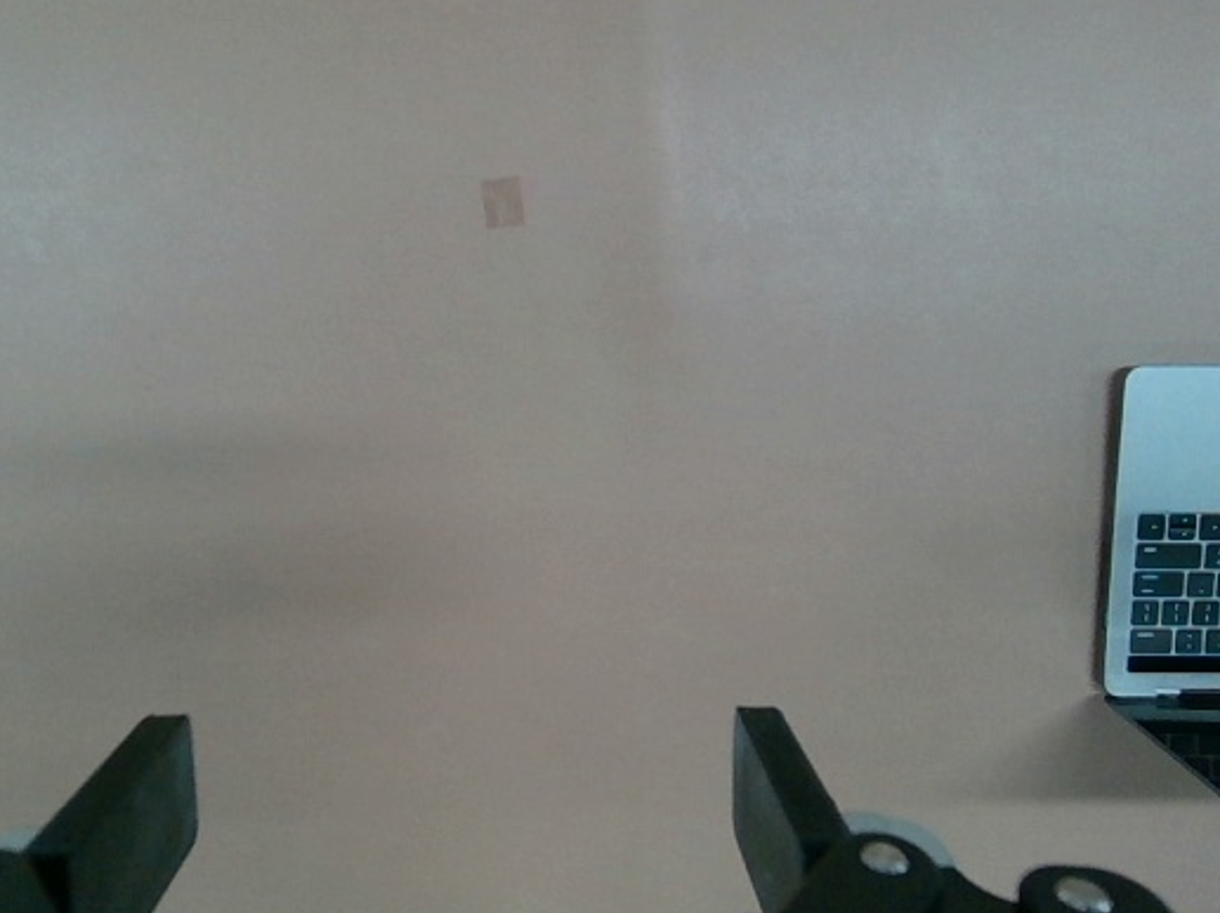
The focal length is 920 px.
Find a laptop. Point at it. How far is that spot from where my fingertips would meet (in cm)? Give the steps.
Where the fingertips would meet: at (469, 728), depth ≈ 16.4 cm
Laptop: at (1188, 590), depth ≈ 56.4 cm
Forward = object depth - fingertip depth = 56.4 - 16.4 = 40.0 cm
Right of the fingertips ≈ 42.2 cm
Down from the fingertips ≈ 6.7 cm
Straight-line distance = sqrt(forward^2 + right^2 + down^2) = sqrt(40.0^2 + 42.2^2 + 6.7^2) = 58.5 cm
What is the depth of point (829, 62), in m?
0.540
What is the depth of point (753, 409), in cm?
56.2
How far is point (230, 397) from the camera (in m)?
0.566
